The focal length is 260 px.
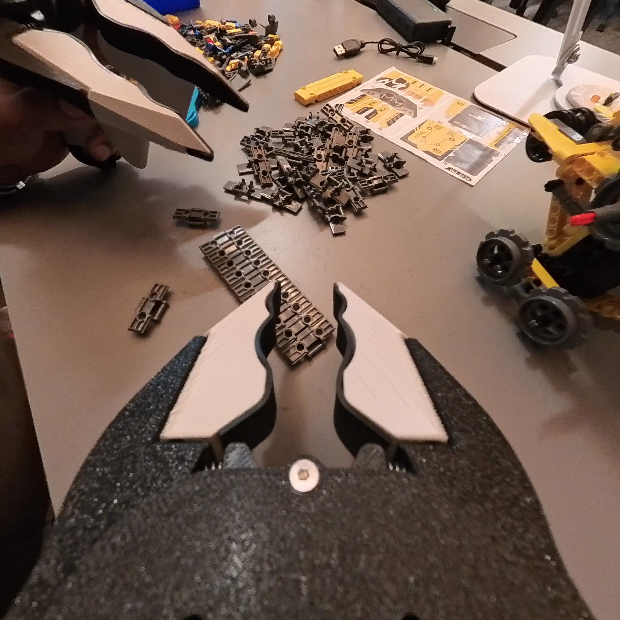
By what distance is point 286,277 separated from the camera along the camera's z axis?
0.191 meters

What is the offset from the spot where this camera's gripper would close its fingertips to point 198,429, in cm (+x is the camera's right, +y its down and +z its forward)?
(-2.8, 4.4, -8.9)

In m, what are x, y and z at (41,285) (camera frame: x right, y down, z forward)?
(-0.202, -0.019, 0.195)

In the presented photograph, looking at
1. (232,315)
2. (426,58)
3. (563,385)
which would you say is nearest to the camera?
(232,315)

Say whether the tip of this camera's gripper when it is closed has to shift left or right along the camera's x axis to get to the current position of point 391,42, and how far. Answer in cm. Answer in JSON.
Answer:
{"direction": "right", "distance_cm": 11.1}

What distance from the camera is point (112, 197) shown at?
0.236 meters

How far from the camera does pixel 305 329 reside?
6.88 inches

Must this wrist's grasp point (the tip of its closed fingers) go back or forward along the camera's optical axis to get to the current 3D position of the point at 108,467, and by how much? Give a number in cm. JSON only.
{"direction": "back", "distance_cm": 9.6}

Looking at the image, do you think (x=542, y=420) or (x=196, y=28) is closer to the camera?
(x=542, y=420)

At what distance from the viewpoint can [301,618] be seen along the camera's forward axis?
0.120 feet

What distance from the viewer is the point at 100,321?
0.599 feet

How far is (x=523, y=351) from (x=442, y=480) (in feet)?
0.549

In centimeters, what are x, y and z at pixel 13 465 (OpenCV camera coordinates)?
(-17.3, 9.1, 15.2)

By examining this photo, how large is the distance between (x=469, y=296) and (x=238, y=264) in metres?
0.174

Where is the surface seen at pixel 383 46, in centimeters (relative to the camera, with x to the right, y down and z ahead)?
(10.5, -37.6, 37.1)

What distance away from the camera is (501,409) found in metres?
0.159

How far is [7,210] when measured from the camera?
22.7cm

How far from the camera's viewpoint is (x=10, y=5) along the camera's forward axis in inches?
5.35

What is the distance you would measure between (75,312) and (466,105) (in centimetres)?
44.5

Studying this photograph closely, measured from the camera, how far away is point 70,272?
7.89 inches

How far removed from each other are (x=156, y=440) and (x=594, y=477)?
0.218 m

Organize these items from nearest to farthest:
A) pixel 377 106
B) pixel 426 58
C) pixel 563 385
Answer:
pixel 563 385
pixel 377 106
pixel 426 58

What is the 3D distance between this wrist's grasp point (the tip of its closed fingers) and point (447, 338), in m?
0.104

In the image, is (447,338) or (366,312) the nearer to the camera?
(366,312)

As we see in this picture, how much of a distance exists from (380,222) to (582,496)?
21.3cm

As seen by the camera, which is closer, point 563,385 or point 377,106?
point 563,385

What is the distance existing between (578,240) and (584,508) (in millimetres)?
155
